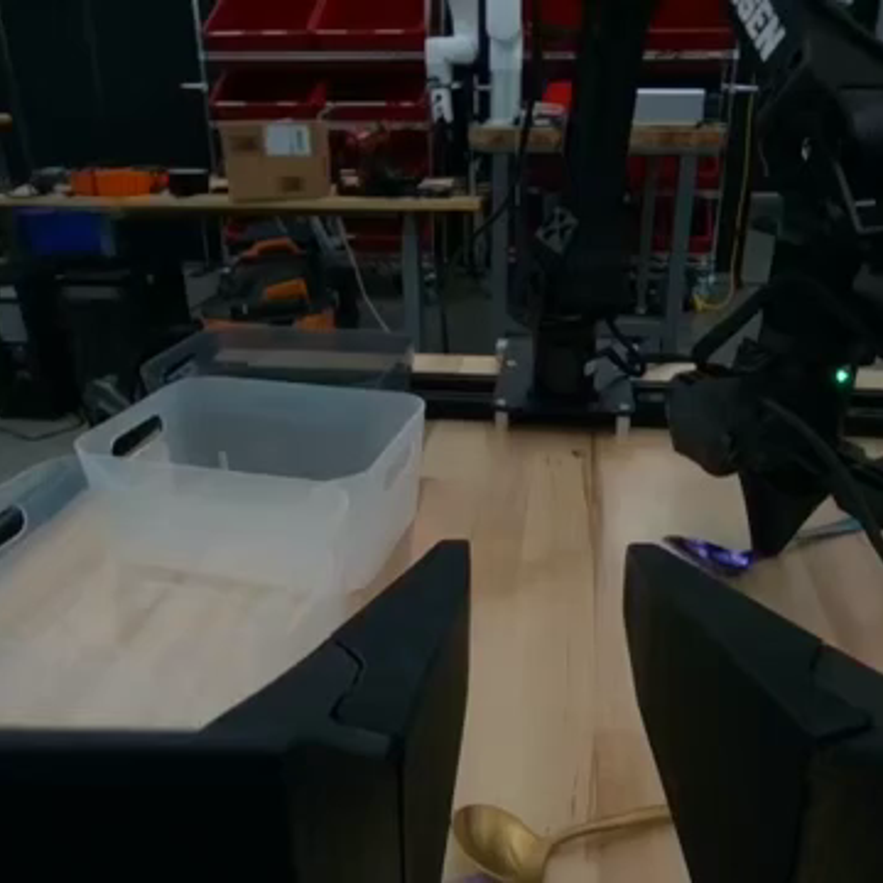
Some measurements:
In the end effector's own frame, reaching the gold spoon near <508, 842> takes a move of 0 centimetres left, 19 centimetres down and 14 centimetres forward.
